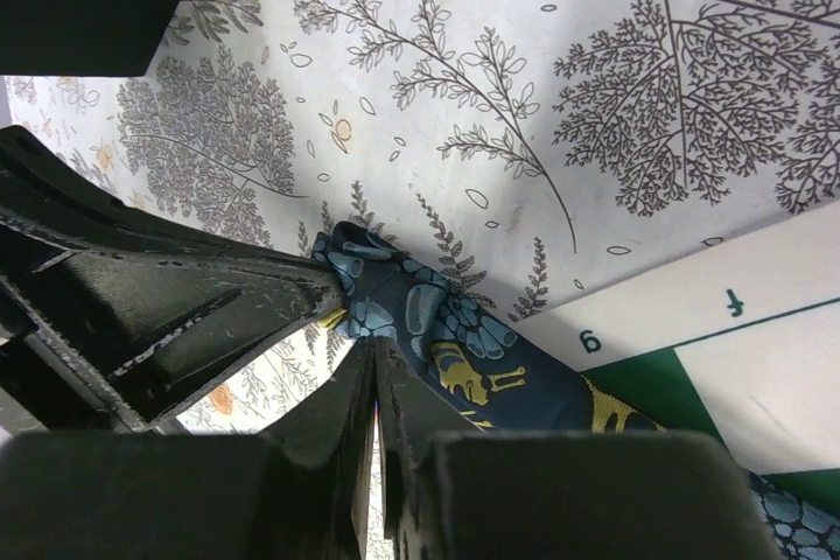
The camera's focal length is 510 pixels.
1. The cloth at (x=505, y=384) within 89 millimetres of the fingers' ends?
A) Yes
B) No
A
